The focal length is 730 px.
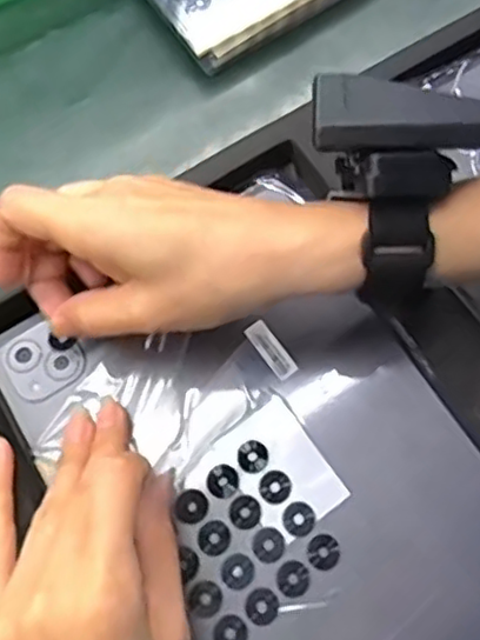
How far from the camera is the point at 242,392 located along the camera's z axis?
343mm

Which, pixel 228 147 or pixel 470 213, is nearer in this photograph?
pixel 470 213

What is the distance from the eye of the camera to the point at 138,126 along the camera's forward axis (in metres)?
0.408

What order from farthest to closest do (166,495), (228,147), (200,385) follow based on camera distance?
1. (228,147)
2. (200,385)
3. (166,495)

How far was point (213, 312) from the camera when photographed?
28.0cm

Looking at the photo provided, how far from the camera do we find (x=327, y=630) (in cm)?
31.6

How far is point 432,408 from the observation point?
0.337m

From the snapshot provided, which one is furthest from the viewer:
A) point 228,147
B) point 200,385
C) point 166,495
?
point 228,147

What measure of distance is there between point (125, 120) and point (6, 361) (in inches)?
5.93

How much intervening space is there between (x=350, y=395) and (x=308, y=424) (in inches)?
0.90

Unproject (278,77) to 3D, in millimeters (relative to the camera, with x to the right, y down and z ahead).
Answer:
(23, -145, 417)

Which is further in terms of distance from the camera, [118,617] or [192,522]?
[192,522]

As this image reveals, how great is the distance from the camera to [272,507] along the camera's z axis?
1.077ft

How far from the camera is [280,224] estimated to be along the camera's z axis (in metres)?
0.275

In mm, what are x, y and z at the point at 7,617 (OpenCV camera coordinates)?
(-77, 98, 264)

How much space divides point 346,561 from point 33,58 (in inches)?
12.60

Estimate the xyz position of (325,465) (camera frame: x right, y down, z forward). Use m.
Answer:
(0.039, 0.063, 0.333)

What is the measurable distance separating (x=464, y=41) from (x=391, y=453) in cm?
23.9

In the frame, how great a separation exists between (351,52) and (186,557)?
294 mm

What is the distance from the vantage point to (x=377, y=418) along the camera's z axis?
337 mm

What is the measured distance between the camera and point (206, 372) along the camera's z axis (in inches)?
13.81

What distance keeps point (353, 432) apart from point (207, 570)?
8.5 cm

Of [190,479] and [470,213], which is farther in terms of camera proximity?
[190,479]
